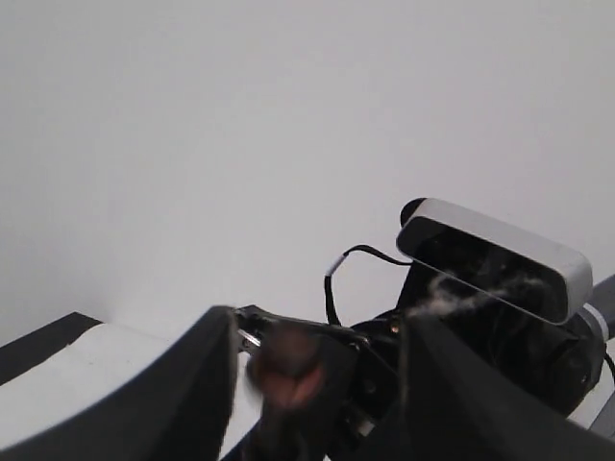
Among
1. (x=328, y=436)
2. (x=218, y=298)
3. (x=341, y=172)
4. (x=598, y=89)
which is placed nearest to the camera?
(x=328, y=436)

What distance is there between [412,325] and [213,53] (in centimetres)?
55.2

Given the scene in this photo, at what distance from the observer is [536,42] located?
49.6 cm

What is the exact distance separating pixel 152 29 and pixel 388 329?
543 mm

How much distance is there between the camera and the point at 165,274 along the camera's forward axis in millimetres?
721

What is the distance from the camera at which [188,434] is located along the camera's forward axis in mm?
85

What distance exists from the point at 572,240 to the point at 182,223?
505 mm

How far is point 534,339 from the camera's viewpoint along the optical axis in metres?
0.213

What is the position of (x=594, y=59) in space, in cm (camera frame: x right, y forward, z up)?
(29.0, 48.5, 15.3)

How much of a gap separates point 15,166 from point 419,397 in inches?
31.30

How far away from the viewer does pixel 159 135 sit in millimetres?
653

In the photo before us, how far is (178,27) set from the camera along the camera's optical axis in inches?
23.44

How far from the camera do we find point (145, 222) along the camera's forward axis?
2.306ft

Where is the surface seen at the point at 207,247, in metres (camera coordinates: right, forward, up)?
(-0.147, 0.687, -0.054)

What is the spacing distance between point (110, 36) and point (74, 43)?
0.057 m

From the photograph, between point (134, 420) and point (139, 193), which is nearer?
point (134, 420)

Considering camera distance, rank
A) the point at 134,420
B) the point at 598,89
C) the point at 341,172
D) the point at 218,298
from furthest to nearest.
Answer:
the point at 218,298, the point at 341,172, the point at 598,89, the point at 134,420

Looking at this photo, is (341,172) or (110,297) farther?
(110,297)

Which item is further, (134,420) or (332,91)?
(332,91)

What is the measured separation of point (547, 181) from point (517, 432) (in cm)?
53.2

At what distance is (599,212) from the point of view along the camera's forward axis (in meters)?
0.533

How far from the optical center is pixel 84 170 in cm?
70.4

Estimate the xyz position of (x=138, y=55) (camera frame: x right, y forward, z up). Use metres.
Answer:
(-0.221, 0.623, 0.202)
